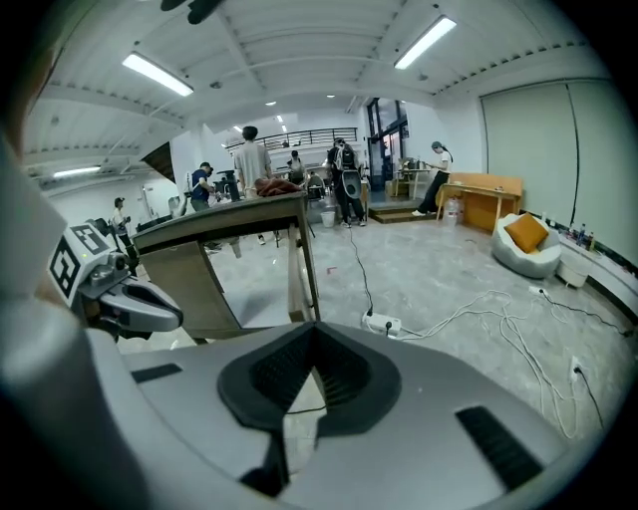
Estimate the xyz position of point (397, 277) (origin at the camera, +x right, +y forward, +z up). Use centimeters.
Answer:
(68.7, 119.1, -22.9)

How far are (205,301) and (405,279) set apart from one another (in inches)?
53.71

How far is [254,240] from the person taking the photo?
2.559m

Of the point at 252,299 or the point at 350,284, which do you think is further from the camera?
the point at 350,284

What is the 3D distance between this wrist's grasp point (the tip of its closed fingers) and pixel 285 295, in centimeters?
78.8

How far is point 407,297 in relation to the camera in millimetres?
968

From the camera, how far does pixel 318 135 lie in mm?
5951

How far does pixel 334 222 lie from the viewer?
2874mm

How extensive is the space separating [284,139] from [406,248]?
23.228ft

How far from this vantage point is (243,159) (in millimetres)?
1785

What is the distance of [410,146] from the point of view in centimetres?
357.0

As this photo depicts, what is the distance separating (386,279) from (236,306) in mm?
1129

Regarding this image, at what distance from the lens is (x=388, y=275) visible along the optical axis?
123.7 centimetres

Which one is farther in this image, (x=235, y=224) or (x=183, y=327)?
(x=183, y=327)

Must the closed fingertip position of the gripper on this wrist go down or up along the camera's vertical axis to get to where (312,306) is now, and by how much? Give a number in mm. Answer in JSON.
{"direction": "down", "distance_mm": 188}

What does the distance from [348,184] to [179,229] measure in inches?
87.82

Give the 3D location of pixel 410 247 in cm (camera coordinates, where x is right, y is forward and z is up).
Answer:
(112.9, 165.7, 3.9)

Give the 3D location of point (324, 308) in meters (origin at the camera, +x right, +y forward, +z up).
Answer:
(0.052, 1.002, -0.398)

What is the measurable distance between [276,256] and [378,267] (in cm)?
120.3

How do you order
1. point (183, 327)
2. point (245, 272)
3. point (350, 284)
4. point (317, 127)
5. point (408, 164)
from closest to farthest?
point (183, 327)
point (350, 284)
point (245, 272)
point (408, 164)
point (317, 127)

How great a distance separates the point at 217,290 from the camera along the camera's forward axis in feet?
1.768

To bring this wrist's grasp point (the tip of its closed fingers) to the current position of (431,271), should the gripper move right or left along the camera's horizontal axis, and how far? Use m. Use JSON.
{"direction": "right", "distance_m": 1.051}

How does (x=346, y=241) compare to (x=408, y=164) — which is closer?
(x=346, y=241)

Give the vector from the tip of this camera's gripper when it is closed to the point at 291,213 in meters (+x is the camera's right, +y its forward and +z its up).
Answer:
(-0.069, 0.333, 0.164)

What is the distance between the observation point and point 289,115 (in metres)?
5.046

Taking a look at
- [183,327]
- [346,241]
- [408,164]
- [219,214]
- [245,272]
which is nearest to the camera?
[219,214]

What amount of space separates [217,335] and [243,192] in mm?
2090
